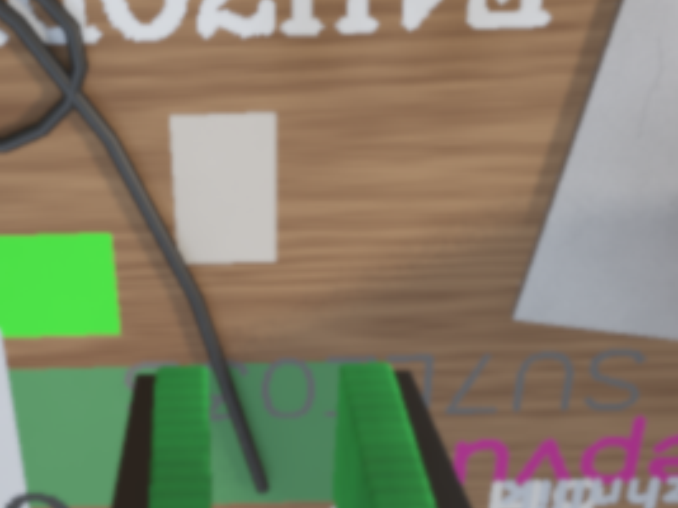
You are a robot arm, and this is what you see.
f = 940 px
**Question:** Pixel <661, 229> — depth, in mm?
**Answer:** 207

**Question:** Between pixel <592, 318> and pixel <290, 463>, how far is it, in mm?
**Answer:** 78

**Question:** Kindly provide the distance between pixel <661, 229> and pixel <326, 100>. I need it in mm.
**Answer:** 76

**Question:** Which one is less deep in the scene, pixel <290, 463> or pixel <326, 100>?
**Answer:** pixel <326, 100>

